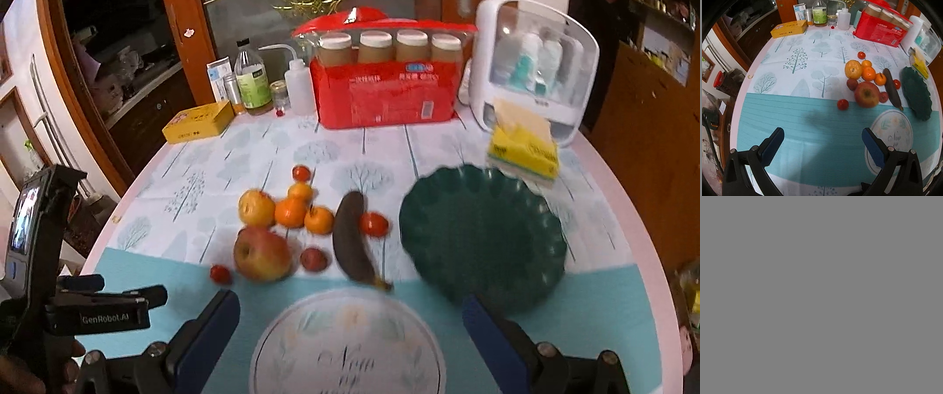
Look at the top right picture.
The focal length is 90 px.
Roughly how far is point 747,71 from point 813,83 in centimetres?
117.1

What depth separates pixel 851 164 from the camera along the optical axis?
180 mm

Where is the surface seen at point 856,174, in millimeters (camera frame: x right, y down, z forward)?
(85, 181, 168)

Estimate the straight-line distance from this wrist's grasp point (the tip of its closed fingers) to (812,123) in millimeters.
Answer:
91

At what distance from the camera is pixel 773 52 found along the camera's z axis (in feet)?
1.047

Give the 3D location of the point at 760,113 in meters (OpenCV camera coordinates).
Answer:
(-0.180, 0.034, 0.229)

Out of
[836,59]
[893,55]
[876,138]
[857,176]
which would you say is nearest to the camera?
[876,138]

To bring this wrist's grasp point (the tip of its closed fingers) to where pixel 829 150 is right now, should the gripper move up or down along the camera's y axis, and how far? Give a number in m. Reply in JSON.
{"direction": "down", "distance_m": 0.077}

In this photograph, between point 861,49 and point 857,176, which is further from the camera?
point 861,49

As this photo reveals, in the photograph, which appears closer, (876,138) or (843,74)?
(876,138)

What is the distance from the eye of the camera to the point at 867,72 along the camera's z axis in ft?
0.747

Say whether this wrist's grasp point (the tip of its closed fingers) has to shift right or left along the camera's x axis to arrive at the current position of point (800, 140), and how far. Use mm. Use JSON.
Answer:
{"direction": "left", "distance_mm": 52}

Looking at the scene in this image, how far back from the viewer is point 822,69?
27.0cm

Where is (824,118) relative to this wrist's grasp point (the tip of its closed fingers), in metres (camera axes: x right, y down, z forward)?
(0.006, 0.003, 0.091)

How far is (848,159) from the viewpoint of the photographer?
0.607 ft

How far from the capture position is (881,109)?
22.3 centimetres

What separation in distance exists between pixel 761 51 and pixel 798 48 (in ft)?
0.680

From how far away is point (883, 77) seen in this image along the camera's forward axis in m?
0.221

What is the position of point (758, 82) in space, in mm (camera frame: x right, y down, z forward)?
(-223, -71, 267)

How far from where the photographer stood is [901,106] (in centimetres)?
21.1

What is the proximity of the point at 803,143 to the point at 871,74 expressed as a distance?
256 mm

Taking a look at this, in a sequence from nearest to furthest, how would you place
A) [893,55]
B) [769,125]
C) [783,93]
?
[769,125] → [783,93] → [893,55]

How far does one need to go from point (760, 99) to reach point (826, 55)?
260 mm

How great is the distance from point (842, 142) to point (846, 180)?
10.9cm

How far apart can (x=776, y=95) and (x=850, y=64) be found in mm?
224

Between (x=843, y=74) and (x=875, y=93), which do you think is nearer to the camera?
(x=875, y=93)

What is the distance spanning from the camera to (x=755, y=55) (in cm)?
93.9
